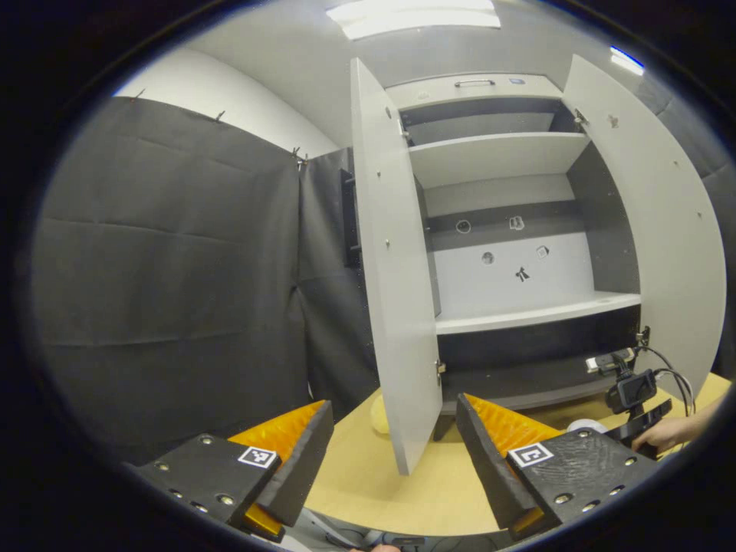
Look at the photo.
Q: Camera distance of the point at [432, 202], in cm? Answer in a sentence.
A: The depth of the point at [432, 202] is 77.3 cm.
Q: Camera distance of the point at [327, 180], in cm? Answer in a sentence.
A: The depth of the point at [327, 180] is 110.6 cm.
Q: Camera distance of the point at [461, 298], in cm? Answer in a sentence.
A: The depth of the point at [461, 298] is 71.1 cm.
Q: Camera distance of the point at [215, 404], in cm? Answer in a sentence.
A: The depth of the point at [215, 404] is 67.0 cm.
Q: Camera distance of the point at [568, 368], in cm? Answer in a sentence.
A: The depth of the point at [568, 368] is 43.3 cm.
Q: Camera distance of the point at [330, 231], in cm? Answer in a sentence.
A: The depth of the point at [330, 231] is 107.7 cm.
